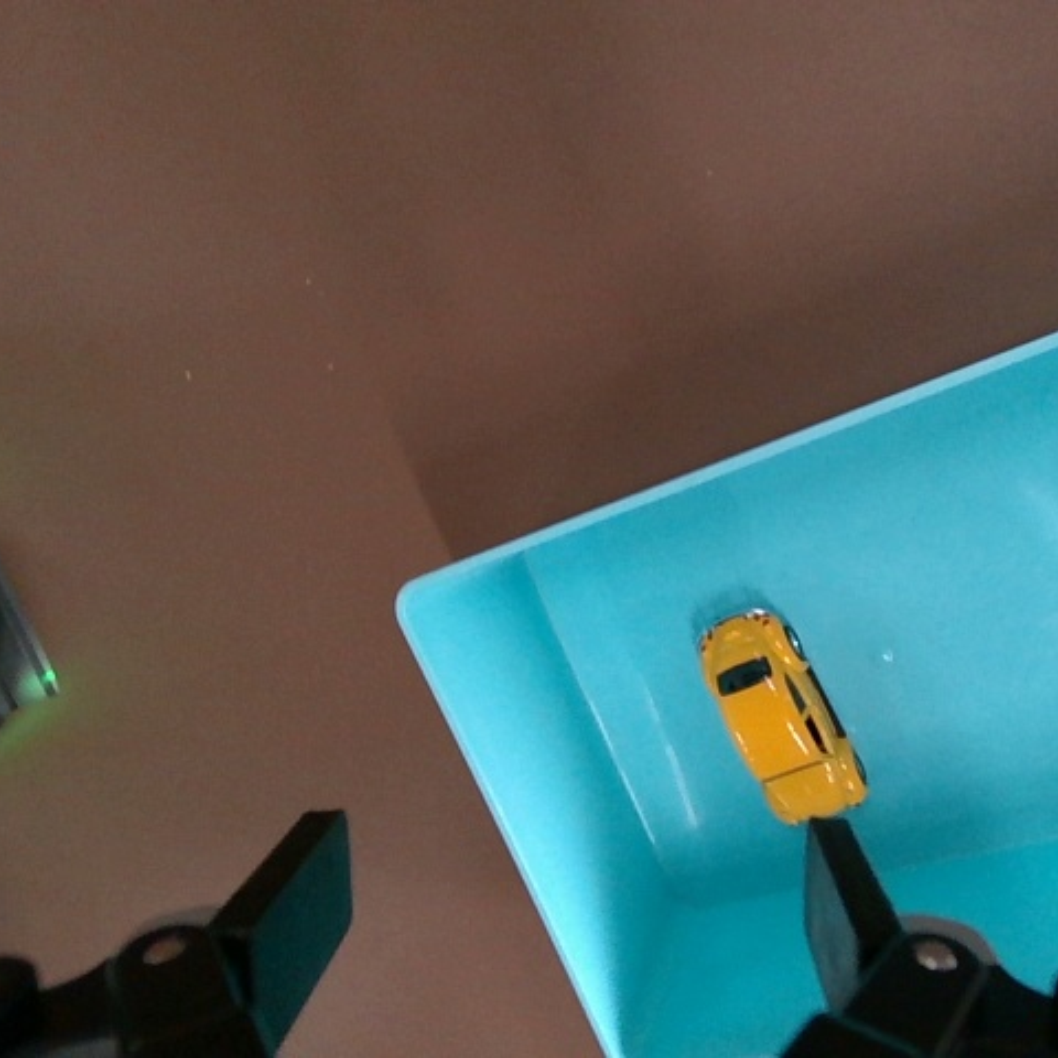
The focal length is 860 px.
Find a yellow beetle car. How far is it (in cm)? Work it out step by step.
Position in the image: (783, 726)
Endpoints: (735, 740), (823, 695)
Apparent span = √((823 − 735)² + (740 − 695)²) = 99 px
True span ≈ 4.5 cm
Depth = focal length × true span ÷ apparent span = 860 × 4.5 ÷ 99 = 39.1 cm
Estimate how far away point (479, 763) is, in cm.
34.6
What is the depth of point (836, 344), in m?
0.363
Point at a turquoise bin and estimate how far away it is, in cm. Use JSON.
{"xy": [1054, 563], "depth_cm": 36.0}
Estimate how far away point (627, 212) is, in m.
0.373
